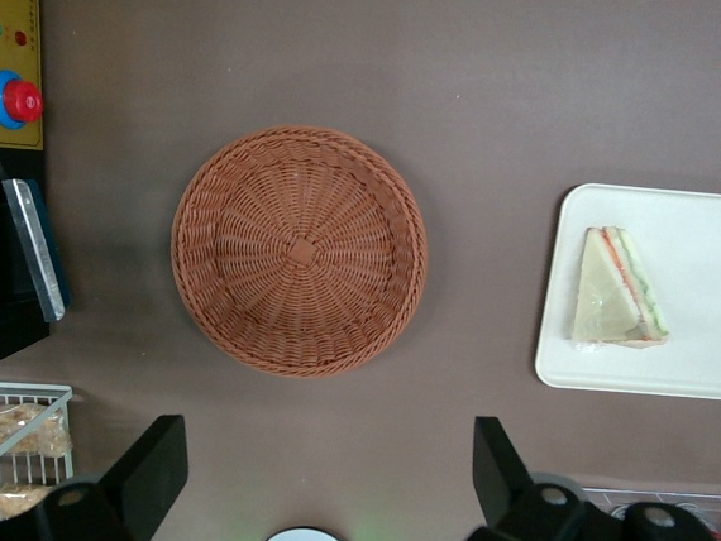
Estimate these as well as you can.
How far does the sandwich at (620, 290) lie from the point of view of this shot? ~23.6 in.
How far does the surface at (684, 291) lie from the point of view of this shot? ~24.0 in.
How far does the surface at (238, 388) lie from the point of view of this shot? ~26.1 in.
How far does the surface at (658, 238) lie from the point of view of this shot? ~23.4 in.
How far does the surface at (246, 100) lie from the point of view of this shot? ~22.6 in.
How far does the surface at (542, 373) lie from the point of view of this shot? ~25.1 in.
